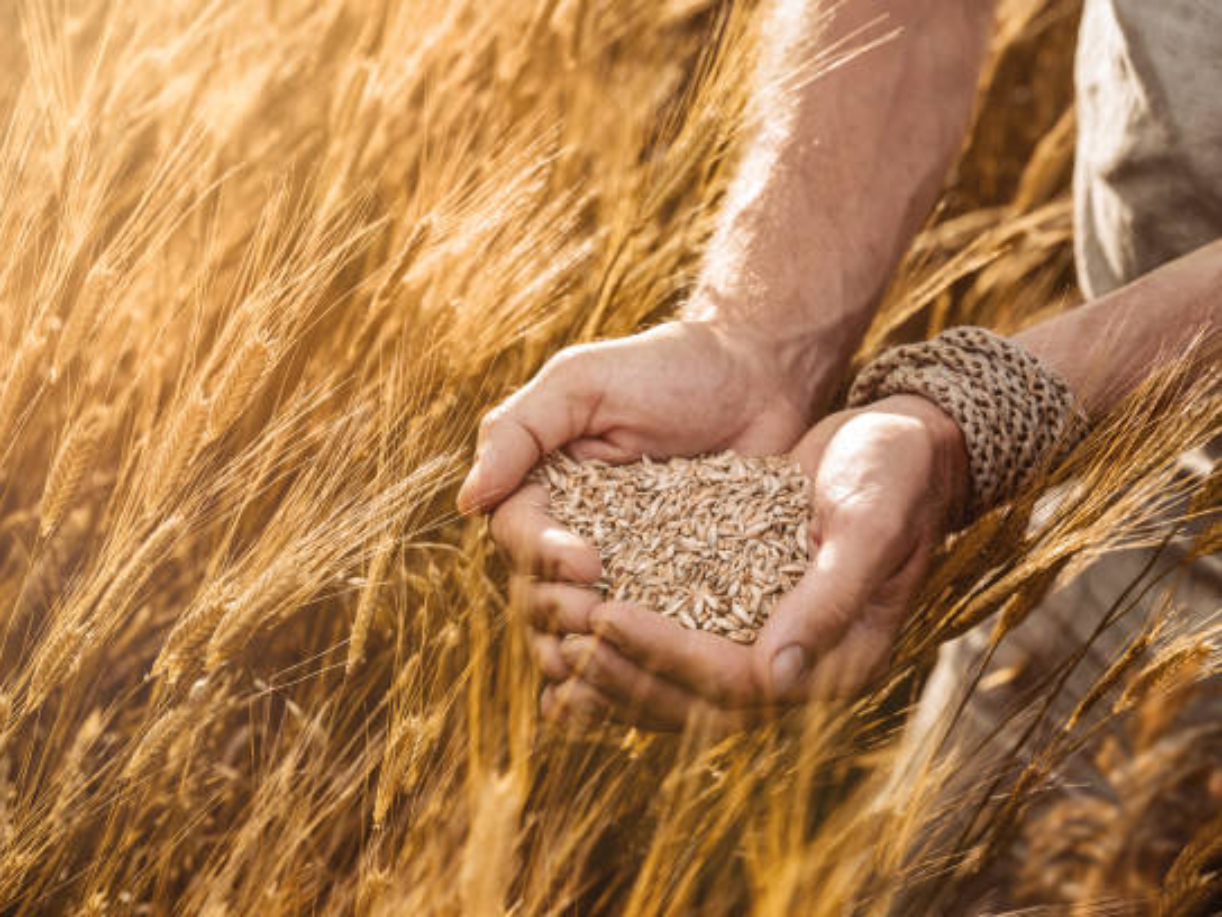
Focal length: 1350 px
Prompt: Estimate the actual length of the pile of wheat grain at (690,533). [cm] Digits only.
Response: 9.8

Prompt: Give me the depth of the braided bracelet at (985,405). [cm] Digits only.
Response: 48.7

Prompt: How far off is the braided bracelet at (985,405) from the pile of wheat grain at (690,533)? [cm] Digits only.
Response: 11.7

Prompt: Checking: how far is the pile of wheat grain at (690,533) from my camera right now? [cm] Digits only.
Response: 51.6

